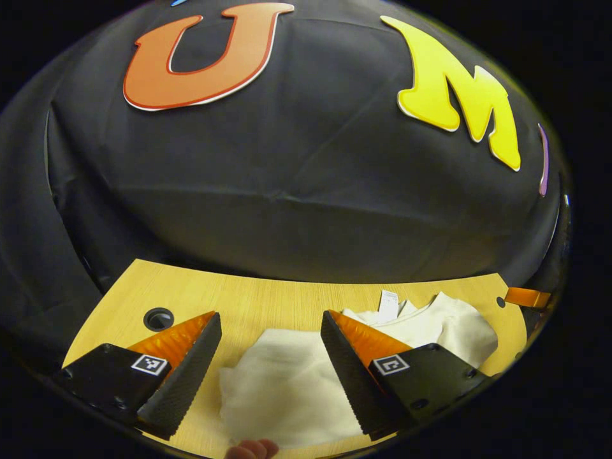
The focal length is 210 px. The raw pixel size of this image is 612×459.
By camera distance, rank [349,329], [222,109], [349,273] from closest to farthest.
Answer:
[349,329] → [222,109] → [349,273]

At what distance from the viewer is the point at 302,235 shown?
314 mm

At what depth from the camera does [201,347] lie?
81mm

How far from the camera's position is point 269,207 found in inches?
11.15

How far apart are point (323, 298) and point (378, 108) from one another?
1.133ft

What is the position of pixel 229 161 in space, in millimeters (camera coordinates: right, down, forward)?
(-98, -103, 243)

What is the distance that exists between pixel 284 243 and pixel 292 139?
17.8cm

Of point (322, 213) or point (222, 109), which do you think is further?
point (322, 213)

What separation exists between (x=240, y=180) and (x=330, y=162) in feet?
0.406

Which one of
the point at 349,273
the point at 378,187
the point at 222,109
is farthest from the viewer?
the point at 349,273

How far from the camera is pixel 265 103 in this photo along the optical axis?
20.3 centimetres

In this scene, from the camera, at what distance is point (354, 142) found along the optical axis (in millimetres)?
235

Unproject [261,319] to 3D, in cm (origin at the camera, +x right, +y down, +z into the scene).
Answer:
(-6.4, 15.5, 27.8)

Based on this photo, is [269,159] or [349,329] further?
[269,159]

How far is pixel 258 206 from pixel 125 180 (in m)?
0.246

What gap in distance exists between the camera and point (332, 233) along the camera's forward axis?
0.311 metres

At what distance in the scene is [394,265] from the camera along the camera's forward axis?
1.190ft

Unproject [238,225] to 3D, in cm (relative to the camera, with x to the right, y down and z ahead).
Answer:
(-10.2, -0.6, 29.9)

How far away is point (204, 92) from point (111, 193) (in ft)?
0.888

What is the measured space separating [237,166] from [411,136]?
24.9 centimetres

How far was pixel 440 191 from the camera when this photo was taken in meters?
0.287

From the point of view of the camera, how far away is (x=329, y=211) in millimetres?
289

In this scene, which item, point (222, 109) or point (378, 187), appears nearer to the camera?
point (222, 109)
